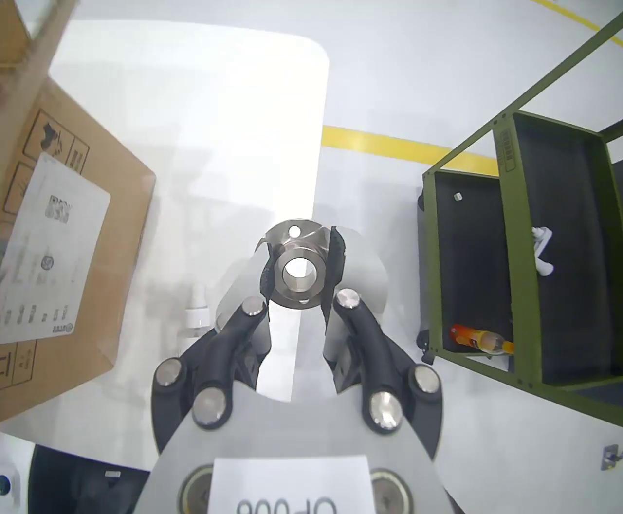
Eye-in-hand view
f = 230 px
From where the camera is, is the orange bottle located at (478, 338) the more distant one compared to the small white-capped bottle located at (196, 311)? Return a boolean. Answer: true
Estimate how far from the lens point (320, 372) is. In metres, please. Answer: 0.822
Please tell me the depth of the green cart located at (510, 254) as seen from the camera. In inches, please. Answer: 20.6
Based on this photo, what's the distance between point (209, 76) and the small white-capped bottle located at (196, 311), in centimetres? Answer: 32.2
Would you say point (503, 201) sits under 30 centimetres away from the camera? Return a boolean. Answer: false
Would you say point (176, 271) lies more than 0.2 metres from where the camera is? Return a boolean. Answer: true
